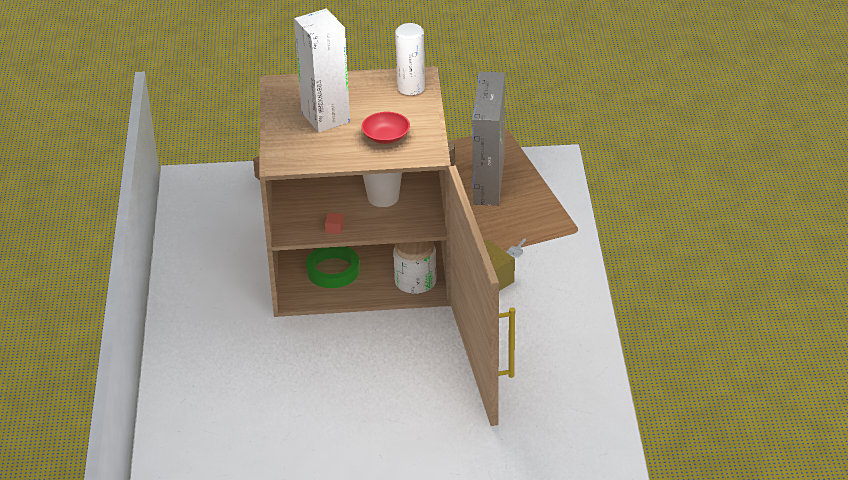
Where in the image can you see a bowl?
(385, 127)

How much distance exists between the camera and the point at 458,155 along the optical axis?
3787 mm

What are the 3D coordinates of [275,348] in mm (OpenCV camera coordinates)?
(-279, 204, 3334)

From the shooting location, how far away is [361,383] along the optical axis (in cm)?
325.6

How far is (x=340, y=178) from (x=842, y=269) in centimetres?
190.1

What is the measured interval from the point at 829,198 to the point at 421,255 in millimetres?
2060

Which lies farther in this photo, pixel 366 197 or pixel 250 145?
pixel 250 145

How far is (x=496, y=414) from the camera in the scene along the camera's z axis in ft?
10.309

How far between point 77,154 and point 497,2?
1514 millimetres

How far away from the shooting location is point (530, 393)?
3226mm

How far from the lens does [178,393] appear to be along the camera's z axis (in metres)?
3.246

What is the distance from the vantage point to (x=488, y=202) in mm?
3647

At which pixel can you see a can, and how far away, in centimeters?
(410, 59), 331.5 centimeters

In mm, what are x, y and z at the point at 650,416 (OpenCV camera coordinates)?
(562, 438, 4408)

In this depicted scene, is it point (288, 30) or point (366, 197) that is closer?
point (366, 197)

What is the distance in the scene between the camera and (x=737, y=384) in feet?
14.726

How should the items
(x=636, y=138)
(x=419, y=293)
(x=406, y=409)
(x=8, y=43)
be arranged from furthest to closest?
1. (x=8, y=43)
2. (x=636, y=138)
3. (x=419, y=293)
4. (x=406, y=409)

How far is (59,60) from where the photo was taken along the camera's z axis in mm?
5703

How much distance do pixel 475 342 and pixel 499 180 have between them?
53.8 cm
